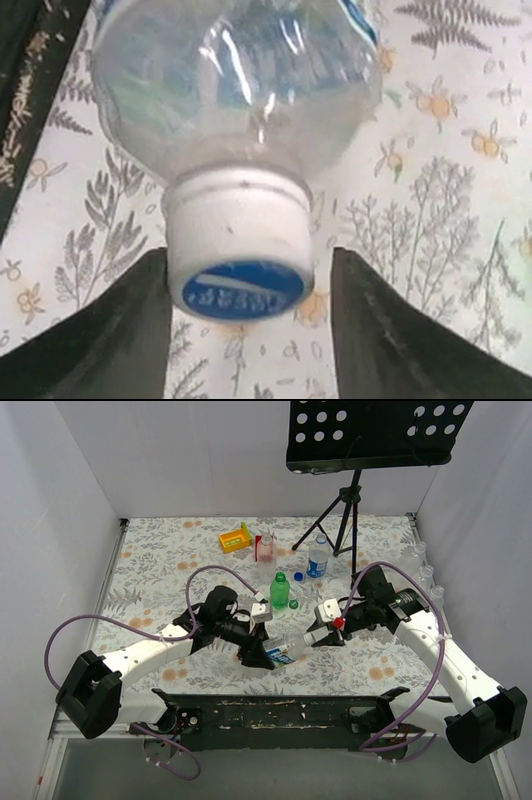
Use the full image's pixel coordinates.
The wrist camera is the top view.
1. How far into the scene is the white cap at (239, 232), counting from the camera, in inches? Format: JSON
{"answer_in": 5.0}
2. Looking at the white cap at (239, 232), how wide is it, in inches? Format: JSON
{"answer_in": 1.1}
